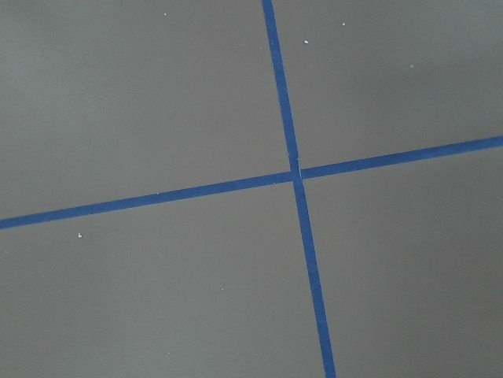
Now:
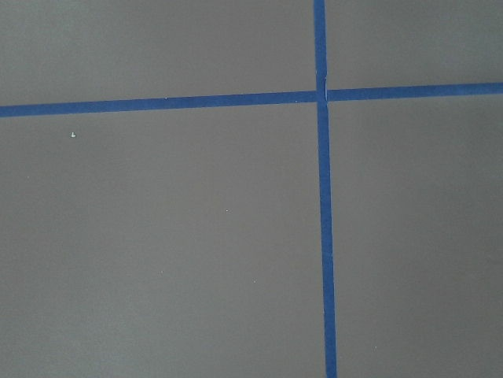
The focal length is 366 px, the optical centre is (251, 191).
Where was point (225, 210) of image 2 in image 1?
[221, 289]
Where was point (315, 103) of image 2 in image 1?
[291, 182]
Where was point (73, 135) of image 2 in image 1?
[80, 235]
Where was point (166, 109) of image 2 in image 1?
[158, 203]
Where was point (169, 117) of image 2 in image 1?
[162, 210]
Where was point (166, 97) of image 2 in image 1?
[157, 192]
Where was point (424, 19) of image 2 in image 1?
[381, 95]
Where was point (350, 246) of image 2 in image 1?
[342, 311]
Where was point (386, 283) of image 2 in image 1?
[382, 344]
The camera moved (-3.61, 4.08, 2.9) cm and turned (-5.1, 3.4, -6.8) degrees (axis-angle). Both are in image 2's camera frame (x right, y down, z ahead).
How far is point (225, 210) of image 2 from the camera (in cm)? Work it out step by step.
Match in image 1: (221, 289)
Lens distortion: small
Without the rotation = (221, 289) rotated by (5.1, -3.4, 6.8) degrees = (190, 250)
Parallax in y = 250 − 210 = 40 px
Pixels from centre = 250 − 191 = 59 px
Depth = (focal length × move down − pixels from centre × move ahead) / parallax = (366 × 4.08 − 59 × 2.9) / 40 = (1493.28 − 171.1) / 40 = 1322.18 / 40 = 33.1 cm
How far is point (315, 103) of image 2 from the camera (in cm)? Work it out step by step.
Match in image 1: (291, 182)
Lens distortion: small
Without the rotation = (291, 182) rotated by (5.1, -3.4, 6.8) degrees = (272, 153)
Parallax in y = 153 − 103 = 50 px
Pixels from centre = 153 − 191 = -38 px
Depth = (focal length × move down − pixels from centre × move ahead) / parallax = (366 × 4.08 − (-38) × 2.9) / 50 = (1493.28 − (-110.2)) / 50 = 1603.48 / 50 = 32.1 cm
